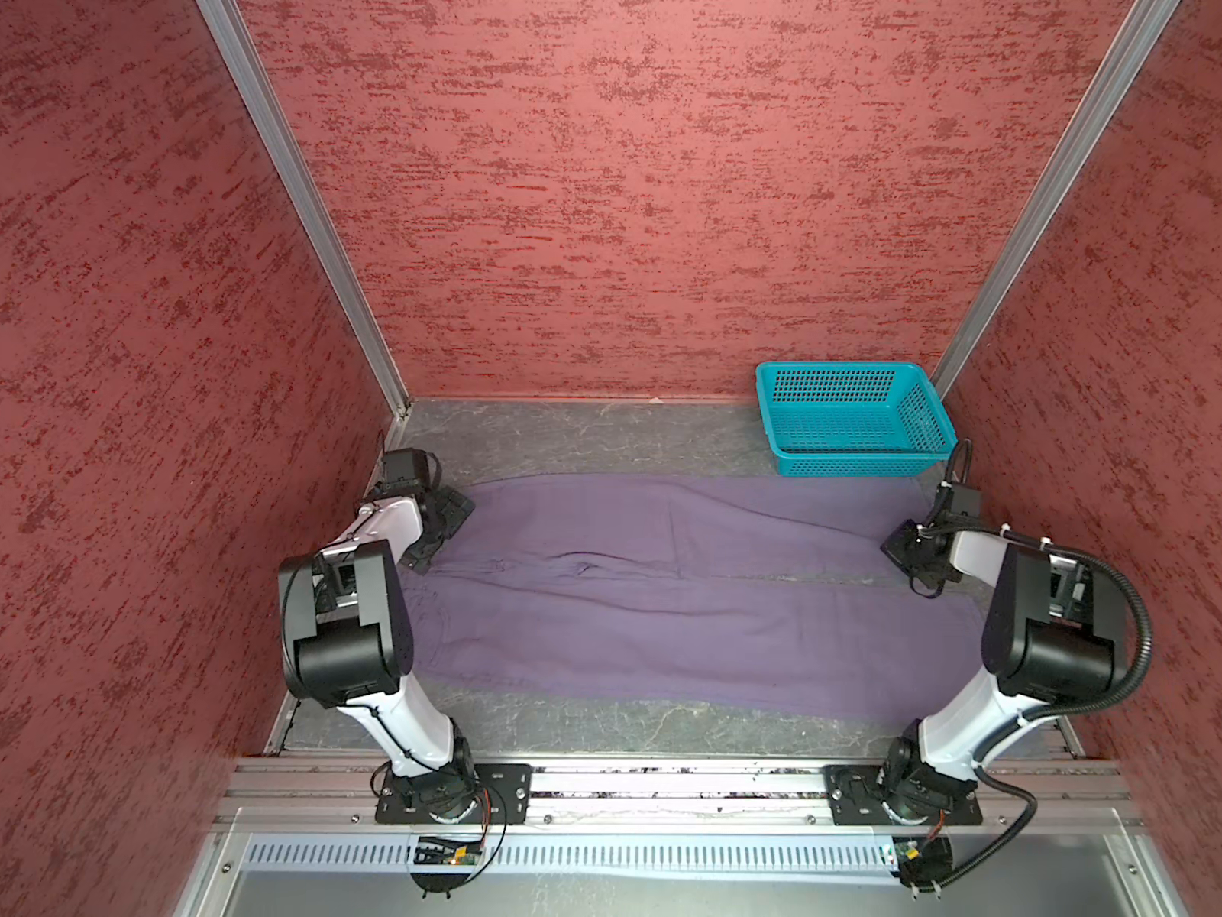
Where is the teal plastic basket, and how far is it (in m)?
(836, 419), 1.208 m
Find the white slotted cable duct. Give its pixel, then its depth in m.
(512, 856), 0.715 m
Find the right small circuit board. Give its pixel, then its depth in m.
(919, 860), 0.715 m
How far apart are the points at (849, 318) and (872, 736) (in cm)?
74.6
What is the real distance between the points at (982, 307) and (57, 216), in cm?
132.6
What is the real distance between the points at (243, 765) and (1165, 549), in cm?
127.9
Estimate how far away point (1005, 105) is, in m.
0.81
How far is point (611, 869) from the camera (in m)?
0.71
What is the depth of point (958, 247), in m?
0.98
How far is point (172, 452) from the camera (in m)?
0.67
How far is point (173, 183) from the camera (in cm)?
67.0
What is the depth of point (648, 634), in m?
0.90
